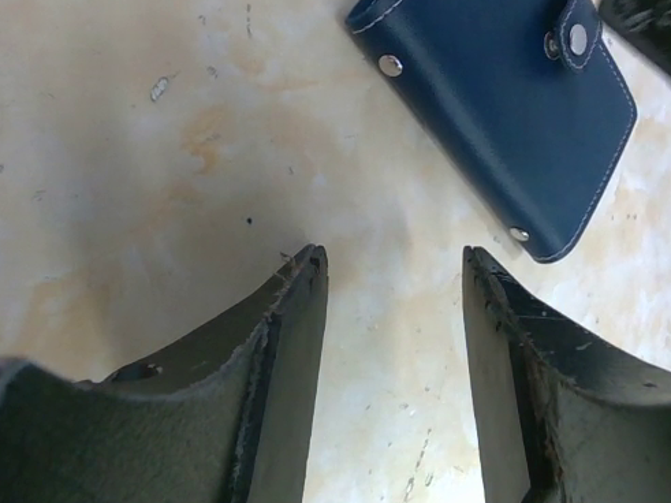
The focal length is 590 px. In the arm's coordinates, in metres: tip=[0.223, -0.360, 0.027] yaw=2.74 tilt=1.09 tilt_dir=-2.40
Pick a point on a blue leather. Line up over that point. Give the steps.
Blue leather: pixel (528, 115)
Where the gripper would land: (354, 258)
Gap right in the picture ~ 0.052 m
Gap up in the picture ~ 0.043 m
Picture right, in the arm's axes = (cos(yaw), sin(yaw)) = (cos(2.74), sin(2.74)) = (-0.920, 0.391)
Picture up, in the arm's axes = (-sin(yaw), cos(yaw)) = (-0.391, -0.920)
Move = gap right * picture right + gap up * picture up = 0.052 * (-0.920, 0.391) + 0.043 * (-0.391, -0.920) = (-0.065, -0.019) m
Target = tip + move = (0.223, -0.360) + (-0.065, -0.019) = (0.158, -0.379) m
Distance to move = sqrt((-0.065)**2 + (-0.019)**2) = 0.068 m
Lined up to begin with (within 0.02 m)? 0.068 >= 0.02, so no
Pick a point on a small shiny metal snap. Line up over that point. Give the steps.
Small shiny metal snap: pixel (391, 64)
Where the gripper would land: (354, 258)
Gap right in the picture ~ 0.004 m
Gap up in the picture ~ 0.052 m
Picture right, in the arm's axes = (cos(yaw), sin(yaw)) = (cos(2.74), sin(2.74)) = (-0.920, 0.391)
Picture up, in the arm's axes = (-sin(yaw), cos(yaw)) = (-0.391, -0.920)
Move = gap right * picture right + gap up * picture up = 0.004 * (-0.920, 0.391) + 0.052 * (-0.391, -0.920) = (-0.024, -0.046) m
Target = tip + move = (0.223, -0.360) + (-0.024, -0.046) = (0.199, -0.406) m
Distance to move = sqrt((-0.024)**2 + (-0.046)**2) = 0.052 m
Lined up to begin with (within 0.02 m)? 0.052 >= 0.02, so no
